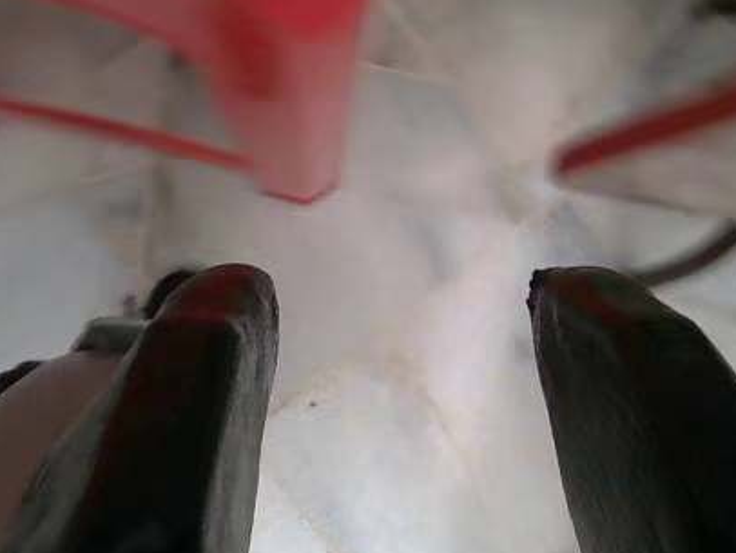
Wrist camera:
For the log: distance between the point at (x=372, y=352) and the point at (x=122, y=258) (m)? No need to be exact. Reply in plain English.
My estimate is 0.23 metres.
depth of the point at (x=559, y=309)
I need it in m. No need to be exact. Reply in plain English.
Close to 0.09 metres.
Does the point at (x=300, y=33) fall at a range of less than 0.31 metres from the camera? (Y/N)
Y
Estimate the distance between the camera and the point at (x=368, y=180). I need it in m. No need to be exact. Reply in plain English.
0.63 metres or so.
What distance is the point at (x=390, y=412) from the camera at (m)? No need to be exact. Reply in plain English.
It's roughly 0.66 metres from the lens.
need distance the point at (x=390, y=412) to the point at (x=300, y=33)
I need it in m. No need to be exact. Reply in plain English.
I'd say 0.49 metres.
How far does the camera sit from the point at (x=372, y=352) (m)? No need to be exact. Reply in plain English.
0.65 metres, roughly.
